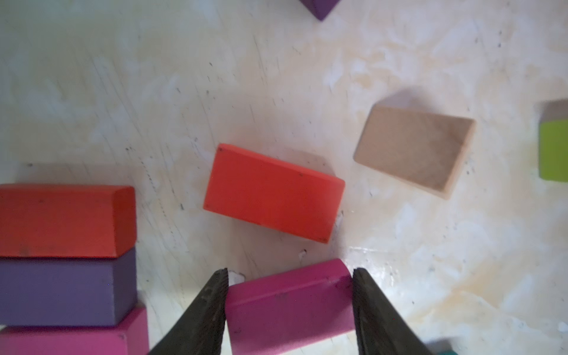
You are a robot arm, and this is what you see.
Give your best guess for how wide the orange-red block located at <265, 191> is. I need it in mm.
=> 29 mm
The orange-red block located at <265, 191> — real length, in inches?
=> 2.3 in
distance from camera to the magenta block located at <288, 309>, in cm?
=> 8.9 cm
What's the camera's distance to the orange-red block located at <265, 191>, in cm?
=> 9.0 cm
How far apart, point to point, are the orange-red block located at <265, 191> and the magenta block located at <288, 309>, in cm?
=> 5.1 cm
